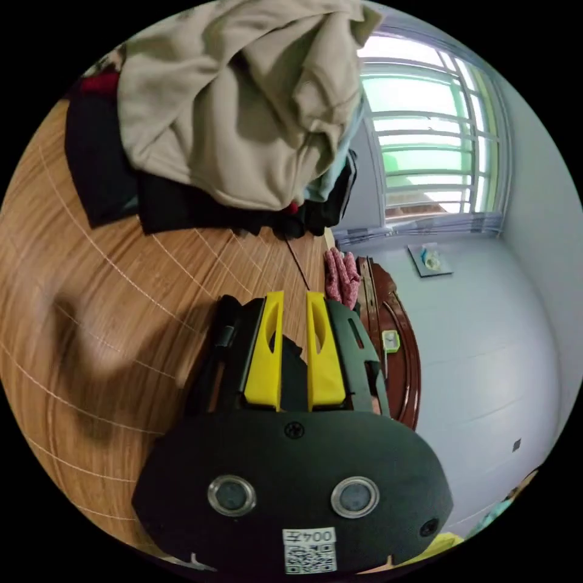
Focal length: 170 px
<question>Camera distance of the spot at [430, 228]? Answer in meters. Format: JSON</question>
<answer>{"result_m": 1.986}</answer>
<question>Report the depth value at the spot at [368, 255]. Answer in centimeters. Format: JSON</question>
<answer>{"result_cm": 240.3}</answer>
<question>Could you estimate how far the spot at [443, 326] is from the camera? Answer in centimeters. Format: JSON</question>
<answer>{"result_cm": 136.8}</answer>
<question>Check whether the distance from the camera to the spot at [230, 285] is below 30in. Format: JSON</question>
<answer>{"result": true}</answer>
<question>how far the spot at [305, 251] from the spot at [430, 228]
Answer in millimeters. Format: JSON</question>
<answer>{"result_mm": 2556}</answer>
